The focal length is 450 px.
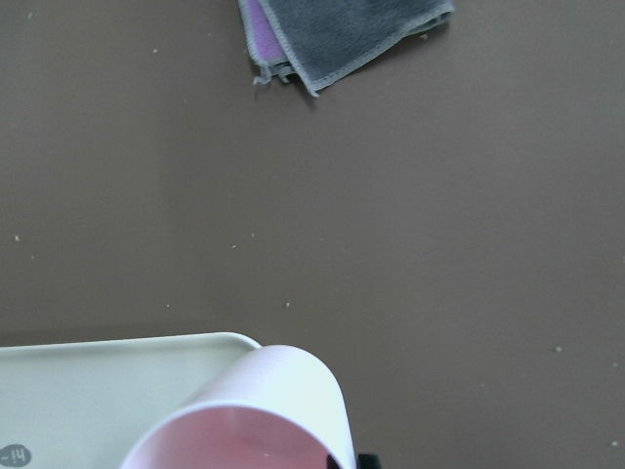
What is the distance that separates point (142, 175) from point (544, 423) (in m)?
0.30

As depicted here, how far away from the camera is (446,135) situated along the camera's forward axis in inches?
11.23

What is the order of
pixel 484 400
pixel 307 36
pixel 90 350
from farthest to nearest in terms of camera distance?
1. pixel 90 350
2. pixel 307 36
3. pixel 484 400

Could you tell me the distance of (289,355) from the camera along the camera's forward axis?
0.716 ft

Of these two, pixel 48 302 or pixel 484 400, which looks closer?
pixel 484 400

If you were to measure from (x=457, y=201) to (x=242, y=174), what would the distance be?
142mm

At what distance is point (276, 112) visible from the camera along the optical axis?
30.5 centimetres

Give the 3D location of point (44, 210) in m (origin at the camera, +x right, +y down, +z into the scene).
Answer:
(-0.198, -0.017, 0.331)

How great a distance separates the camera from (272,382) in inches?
7.13

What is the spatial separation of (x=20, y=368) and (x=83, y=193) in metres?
0.14

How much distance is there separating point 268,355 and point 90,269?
17.7 cm

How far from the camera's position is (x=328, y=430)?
0.535ft

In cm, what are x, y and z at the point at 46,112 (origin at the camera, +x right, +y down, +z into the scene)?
(-19.9, -8.9, 33.5)

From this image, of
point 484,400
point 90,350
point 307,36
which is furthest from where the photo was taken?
point 90,350

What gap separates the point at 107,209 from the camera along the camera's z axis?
1.058 ft

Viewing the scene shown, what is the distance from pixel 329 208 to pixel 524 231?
0.396ft

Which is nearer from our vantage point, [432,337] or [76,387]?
[432,337]

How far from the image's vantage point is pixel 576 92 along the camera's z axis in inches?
10.77

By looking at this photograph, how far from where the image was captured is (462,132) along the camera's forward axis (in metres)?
0.28

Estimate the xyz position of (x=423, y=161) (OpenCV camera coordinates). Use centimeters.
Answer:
(7.0, -4.5, 28.7)

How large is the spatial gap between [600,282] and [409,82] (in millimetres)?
167

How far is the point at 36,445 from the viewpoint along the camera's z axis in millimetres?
320

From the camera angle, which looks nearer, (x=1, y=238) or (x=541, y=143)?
(x=541, y=143)
